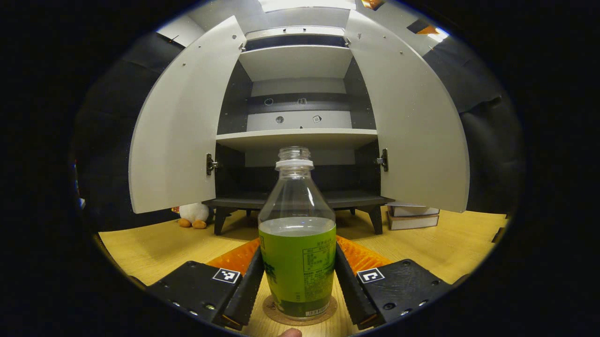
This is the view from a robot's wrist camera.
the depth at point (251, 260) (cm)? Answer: 9.5
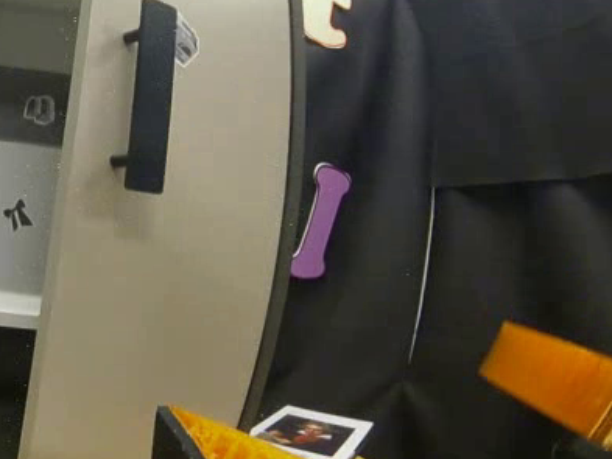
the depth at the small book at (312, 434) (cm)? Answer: 66.4
